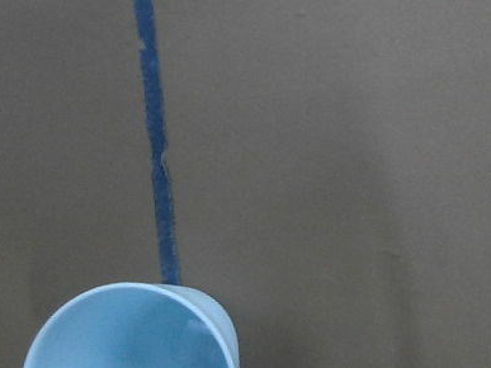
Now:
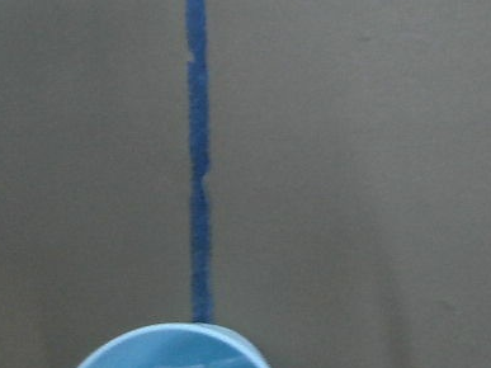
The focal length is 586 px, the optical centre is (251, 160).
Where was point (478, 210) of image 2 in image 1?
[414, 165]
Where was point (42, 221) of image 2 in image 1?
[20, 205]
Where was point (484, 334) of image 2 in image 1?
[424, 278]
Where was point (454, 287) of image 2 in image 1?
[395, 237]
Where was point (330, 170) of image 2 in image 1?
[276, 139]
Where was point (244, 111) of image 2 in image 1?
[194, 91]
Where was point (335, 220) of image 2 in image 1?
[283, 184]
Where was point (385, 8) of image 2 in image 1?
out of view
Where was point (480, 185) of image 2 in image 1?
[414, 143]
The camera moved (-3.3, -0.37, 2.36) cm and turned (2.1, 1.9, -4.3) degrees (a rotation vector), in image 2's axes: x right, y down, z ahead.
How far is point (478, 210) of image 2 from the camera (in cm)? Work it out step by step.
Match in image 1: (414, 165)
Lens distortion: small
With the camera's turn undone = (414, 165) rotated by (-2.1, -1.9, 4.3) degrees = (392, 198)
Parallax in x = 392 - 478 = -86 px
Pixels from centre = 392 - 251 = 141 px
Depth = (focal length · move right - pixels from centre · move ahead) / parallax = (586 · (-3.3) - 141 · 2.36) / (-86) = (-1933.8 - 332.76) / (-86) = -2266.56 / (-86) = 26.4 cm
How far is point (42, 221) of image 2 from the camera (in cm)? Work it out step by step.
Match in image 1: (20, 205)
Lens distortion: small
With the camera's turn undone = (20, 205) rotated by (-2.1, -1.9, 4.3) degrees = (-7, 209)
Parallax in x = -7 - 42 = -49 px
Pixels from centre = -7 - 251 = -258 px
Depth = (focal length · move right - pixels from centre · move ahead) / parallax = (586 · (-3.3) - (-258) · 2.36) / (-49) = (-1933.8 - (-608.88)) / (-49) = -1324.92 / (-49) = 27.0 cm
